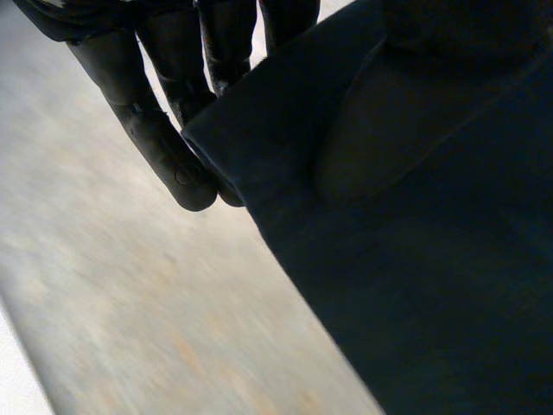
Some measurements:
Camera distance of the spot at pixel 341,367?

About 20.4 inches.

